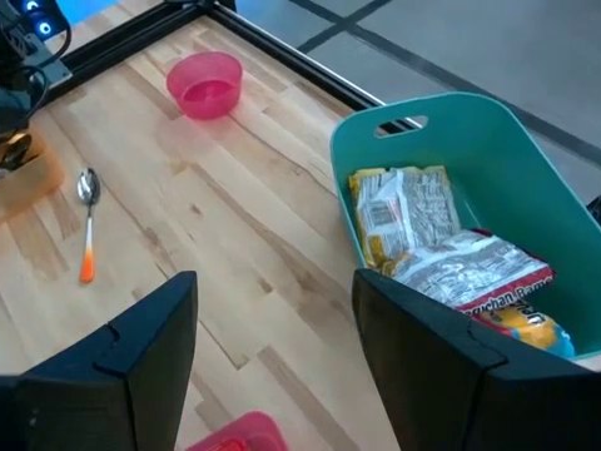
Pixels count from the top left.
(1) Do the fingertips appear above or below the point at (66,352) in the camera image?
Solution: above
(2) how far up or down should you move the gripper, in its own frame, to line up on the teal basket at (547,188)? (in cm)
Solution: down 4.7 centimeters
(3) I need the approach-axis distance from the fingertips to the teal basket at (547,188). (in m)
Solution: 0.271 meters
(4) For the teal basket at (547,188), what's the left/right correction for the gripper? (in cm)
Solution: right 27.1 centimeters
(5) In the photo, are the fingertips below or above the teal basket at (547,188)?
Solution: below
